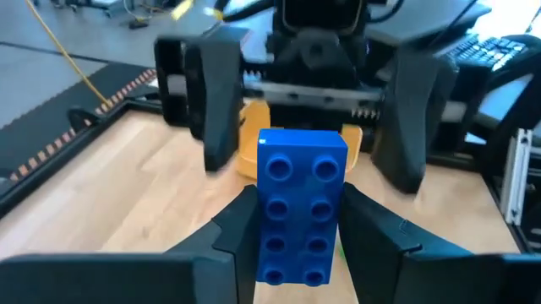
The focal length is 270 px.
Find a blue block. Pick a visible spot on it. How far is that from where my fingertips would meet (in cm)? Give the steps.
Where the fingertips would meet: at (298, 202), depth ≈ 11.0 cm
Blue block: at (301, 154), depth ≈ 9.6 cm
Forward = object depth - fingertip depth = 9.6 - 11.0 = -1.4 cm
Right of the fingertips ≈ 0.0 cm
Down from the fingertips ≈ -1.9 cm
Distance = √(forward² + right² + down²) = √((-1.4)² + 0.0² + (-1.9)²) = 2.4 cm
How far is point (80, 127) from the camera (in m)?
0.525
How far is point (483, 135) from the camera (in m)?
0.539
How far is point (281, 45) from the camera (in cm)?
16.4
